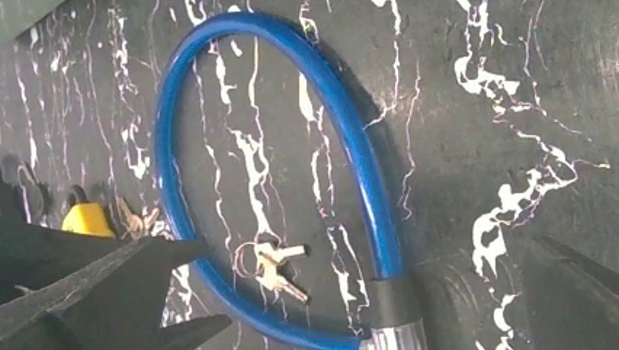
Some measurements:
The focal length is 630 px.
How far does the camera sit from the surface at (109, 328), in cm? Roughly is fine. 12
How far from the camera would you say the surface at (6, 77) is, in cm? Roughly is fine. 63
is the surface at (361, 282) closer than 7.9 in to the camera No
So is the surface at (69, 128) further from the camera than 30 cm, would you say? Yes
